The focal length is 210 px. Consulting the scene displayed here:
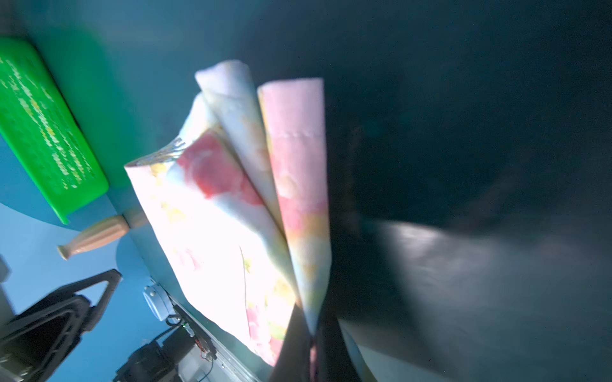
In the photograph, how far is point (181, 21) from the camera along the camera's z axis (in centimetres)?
12.9

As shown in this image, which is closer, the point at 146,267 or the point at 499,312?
the point at 499,312

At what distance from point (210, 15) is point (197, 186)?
90 mm

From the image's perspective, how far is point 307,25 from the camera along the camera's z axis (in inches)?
3.36

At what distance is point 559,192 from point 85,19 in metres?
0.363

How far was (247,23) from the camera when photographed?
0.102 m

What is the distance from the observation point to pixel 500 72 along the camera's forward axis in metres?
0.059

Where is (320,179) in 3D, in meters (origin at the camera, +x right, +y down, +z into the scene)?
(0.005, -0.002, 0.069)

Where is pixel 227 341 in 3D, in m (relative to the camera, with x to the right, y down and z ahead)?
(-0.143, 0.270, 0.393)

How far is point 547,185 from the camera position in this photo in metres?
0.062

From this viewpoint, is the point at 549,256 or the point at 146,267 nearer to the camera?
the point at 549,256

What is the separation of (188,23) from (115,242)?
80.9cm

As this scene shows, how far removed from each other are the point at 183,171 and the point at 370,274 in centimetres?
10.3

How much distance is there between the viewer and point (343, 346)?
0.065 meters

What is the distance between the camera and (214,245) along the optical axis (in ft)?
0.404

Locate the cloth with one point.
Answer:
[232, 215]

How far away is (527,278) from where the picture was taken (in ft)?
0.243

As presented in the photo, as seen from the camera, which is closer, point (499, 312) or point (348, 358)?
point (348, 358)
